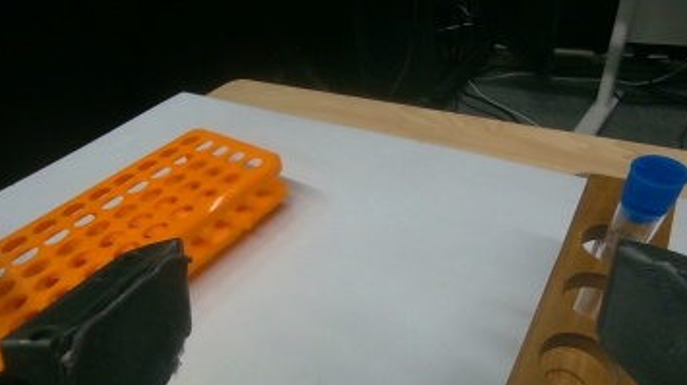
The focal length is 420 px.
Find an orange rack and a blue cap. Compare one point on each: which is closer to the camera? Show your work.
Orange rack: pixel (194, 194), depth ≈ 31.5 cm
Blue cap: pixel (658, 175), depth ≈ 13.2 cm
Depths: 13.2 < 31.5
Closer to the camera: blue cap
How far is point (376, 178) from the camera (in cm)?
37.2
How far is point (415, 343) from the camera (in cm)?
24.4
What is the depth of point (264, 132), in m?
0.48
